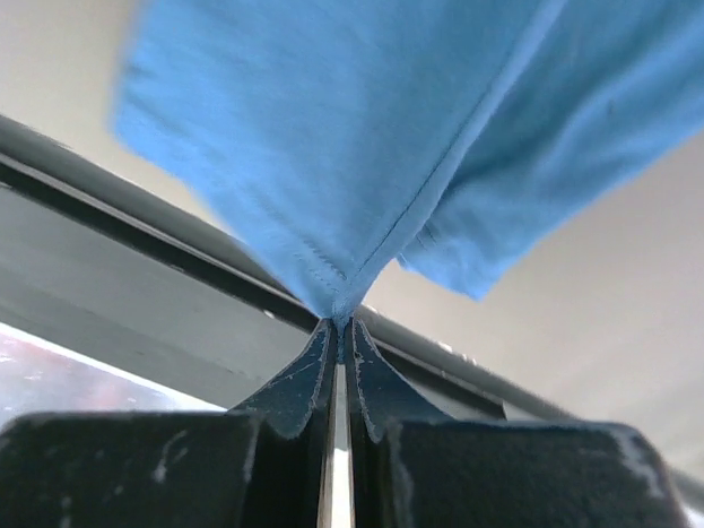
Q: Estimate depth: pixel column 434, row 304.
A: About 0.25 m from the camera.
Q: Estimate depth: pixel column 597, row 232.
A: About 0.21 m from the camera.
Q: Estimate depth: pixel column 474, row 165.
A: About 0.18 m from the camera.
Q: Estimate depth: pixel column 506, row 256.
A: About 0.19 m from the camera.
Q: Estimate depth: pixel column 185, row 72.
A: About 0.16 m from the camera.
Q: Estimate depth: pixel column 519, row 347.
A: About 0.27 m from the camera.
